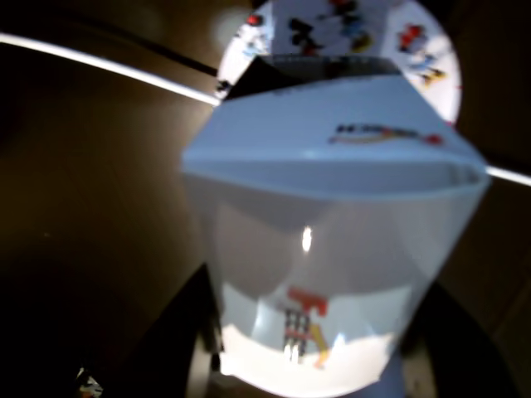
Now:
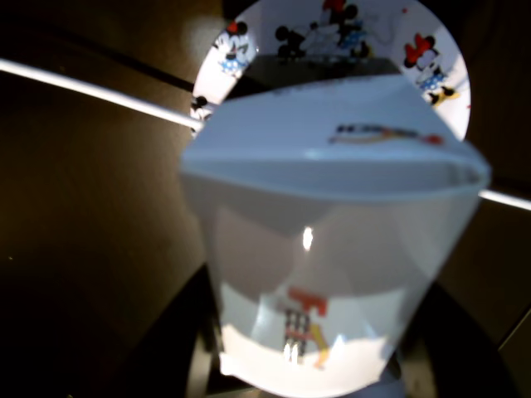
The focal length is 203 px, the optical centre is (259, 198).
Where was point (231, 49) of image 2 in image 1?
[251, 38]
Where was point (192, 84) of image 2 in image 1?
[216, 69]
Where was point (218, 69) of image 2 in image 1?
[240, 56]
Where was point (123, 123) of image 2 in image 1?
[156, 106]
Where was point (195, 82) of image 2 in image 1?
[218, 68]
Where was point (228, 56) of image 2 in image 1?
[249, 45]
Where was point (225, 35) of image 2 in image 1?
[245, 26]
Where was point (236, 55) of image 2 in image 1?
[256, 43]
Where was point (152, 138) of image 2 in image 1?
[180, 119]
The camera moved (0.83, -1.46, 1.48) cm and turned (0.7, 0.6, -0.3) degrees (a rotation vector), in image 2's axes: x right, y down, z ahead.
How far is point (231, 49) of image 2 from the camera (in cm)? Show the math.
Same point in image 1: (251, 38)
Lens distortion: small
Without the rotation = (251, 38) rotated by (-0.7, -0.6, 0.3) degrees = (250, 42)
Parallax in x = 250 - 231 = 19 px
Pixels from centre = 250 - 259 = -9 px
Depth = (focal length · move right - pixels from centre · move ahead) / parallax = (203 · 0.83 - (-9) · 1.48) / 19 = (168.49 - (-13.32)) / 19 = 181.81 / 19 = 9.6 cm
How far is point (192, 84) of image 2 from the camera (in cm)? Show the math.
Same point in image 1: (216, 69)
Lens distortion: small
Without the rotation = (216, 69) rotated by (-0.7, -0.6, 0.3) degrees = (215, 72)
Parallax in x = 215 - 192 = 23 px
Pixels from centre = 215 - 259 = -44 px
Depth = (focal length · move right - pixels from centre · move ahead) / parallax = (203 · 0.83 - (-44) · 1.48) / 23 = (168.49 - (-65.12)) / 23 = 233.61 / 23 = 10.2 cm
